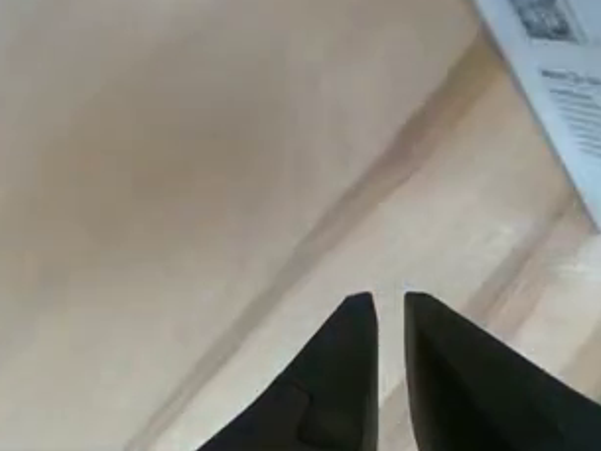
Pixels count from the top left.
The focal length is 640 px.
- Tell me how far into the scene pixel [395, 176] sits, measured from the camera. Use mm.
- 135 millimetres, roughly.
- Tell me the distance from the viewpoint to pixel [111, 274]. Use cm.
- Roughly 11.6 centimetres from the viewpoint.
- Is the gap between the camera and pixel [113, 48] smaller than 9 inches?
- Yes
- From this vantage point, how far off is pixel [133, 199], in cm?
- 11.3 centimetres or so.
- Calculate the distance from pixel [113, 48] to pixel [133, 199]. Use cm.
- They're about 2.6 centimetres apart.
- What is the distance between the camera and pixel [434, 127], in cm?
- That's 13.6 centimetres.
